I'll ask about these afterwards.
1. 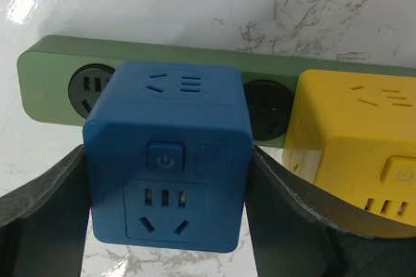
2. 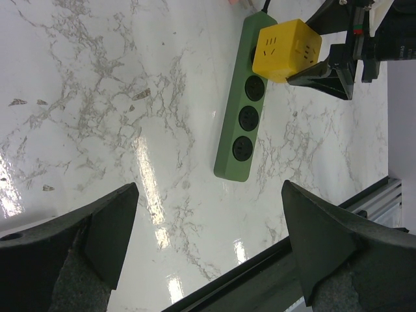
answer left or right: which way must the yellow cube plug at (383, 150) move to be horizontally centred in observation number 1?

left

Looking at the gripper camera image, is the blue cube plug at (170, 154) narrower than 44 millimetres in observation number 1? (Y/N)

N

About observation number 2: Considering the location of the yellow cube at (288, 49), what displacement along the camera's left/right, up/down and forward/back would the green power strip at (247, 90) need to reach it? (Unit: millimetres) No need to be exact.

right 39 millimetres / up 33 millimetres / back 65 millimetres

